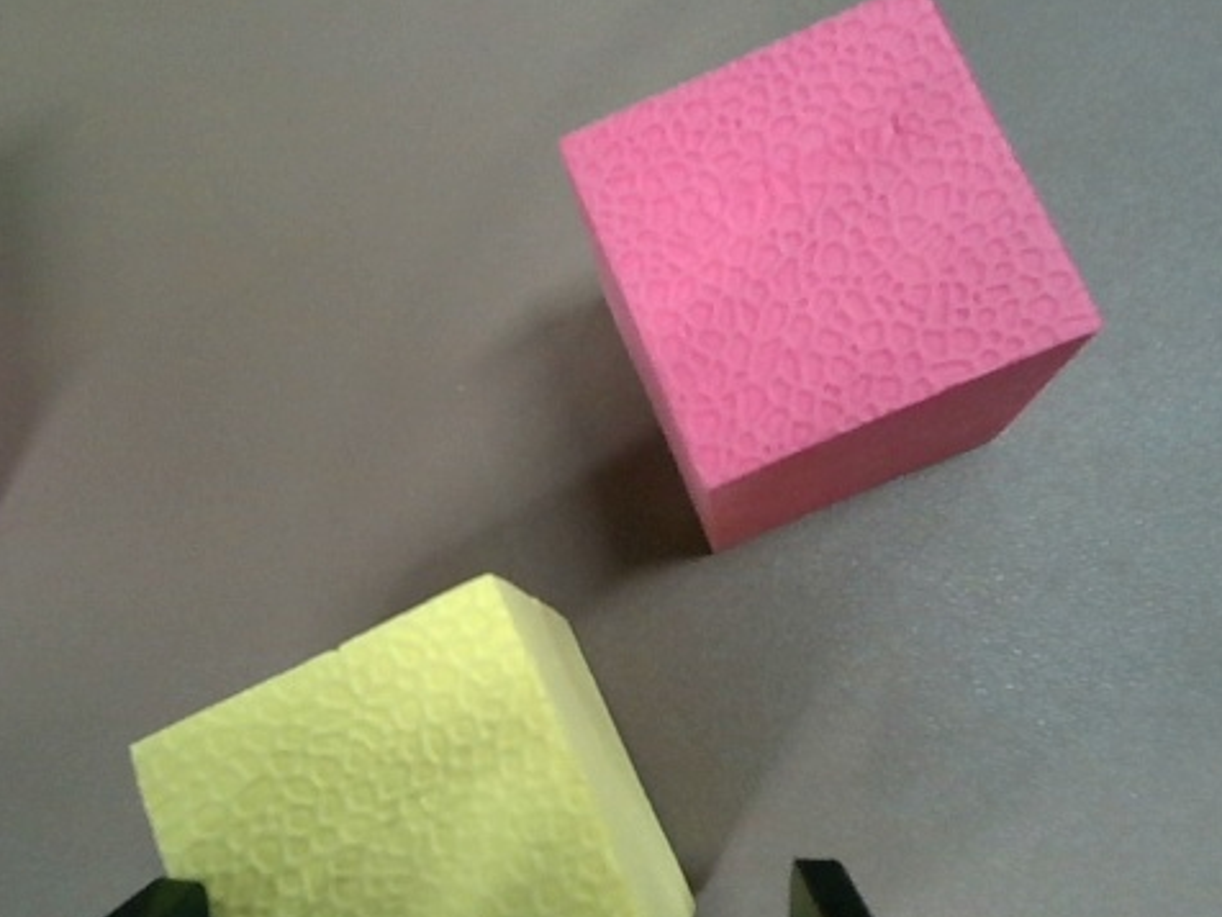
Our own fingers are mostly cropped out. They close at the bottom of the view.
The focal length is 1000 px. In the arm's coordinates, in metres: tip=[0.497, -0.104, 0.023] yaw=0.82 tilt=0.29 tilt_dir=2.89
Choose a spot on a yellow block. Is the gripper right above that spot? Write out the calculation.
Yellow block: pixel (414, 825)
Spot straight below the gripper: (500, 911)
Offset right in the image ≈ -0.005 m
Offset up in the image ≈ 0.017 m
Image right, in the arm's axes = (cos(yaw), sin(yaw)) = (cos(0.82), sin(0.82)) = (0.682, 0.731)
Image up, in the arm's axes = (-sin(yaw), cos(yaw)) = (-0.731, 0.682)
Move = offset right · image right + offset up · image up = -0.005 · (0.682, 0.731) + 0.017 · (-0.731, 0.682) = (-0.016, 0.008) m
New position = tip + move = (0.497, -0.104) + (-0.016, 0.008) = (0.481, -0.096) m
Distance to move = √((-0.016)² + 0.008²) = 0.018 m
Lined up (within 0.02 m)? 0.018 < 0.02, so yes
